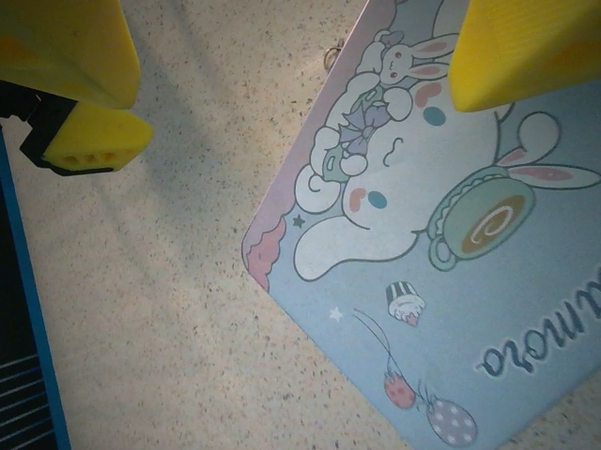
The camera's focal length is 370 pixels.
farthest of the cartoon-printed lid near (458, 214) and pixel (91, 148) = pixel (91, 148)
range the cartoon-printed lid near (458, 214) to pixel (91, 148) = 21 centimeters
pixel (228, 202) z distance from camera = 28 centimeters
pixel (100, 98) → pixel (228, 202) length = 20 centimeters
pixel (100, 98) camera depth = 8 centimeters
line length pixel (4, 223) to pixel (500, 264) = 67 centimeters
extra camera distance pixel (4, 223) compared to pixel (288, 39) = 31 centimeters
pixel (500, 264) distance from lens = 12 centimeters
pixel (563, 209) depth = 10 centimeters
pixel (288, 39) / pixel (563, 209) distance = 20 centimeters
